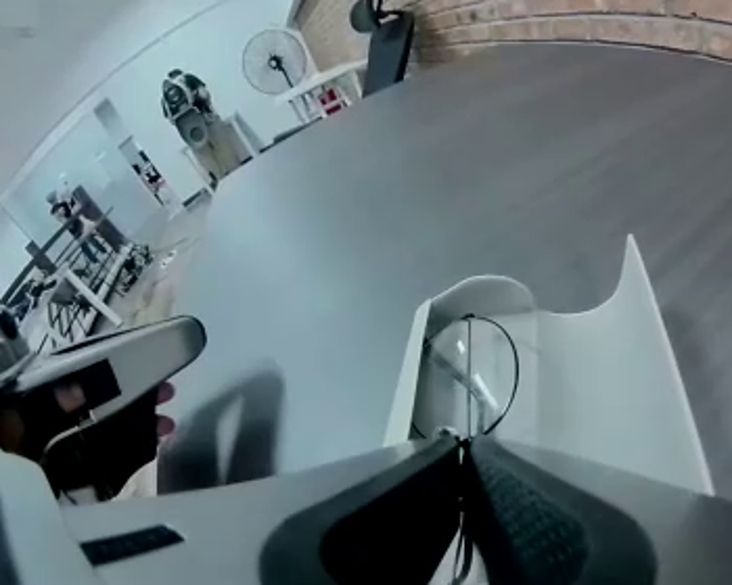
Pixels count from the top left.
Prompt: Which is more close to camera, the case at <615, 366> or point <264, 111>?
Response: The case at <615, 366>

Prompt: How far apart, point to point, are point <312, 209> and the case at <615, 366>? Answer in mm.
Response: 319 millimetres

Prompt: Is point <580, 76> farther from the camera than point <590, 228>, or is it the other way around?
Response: Point <580, 76>

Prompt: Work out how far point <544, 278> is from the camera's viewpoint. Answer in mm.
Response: 149 millimetres

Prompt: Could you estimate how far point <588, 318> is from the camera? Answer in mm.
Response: 121 millimetres

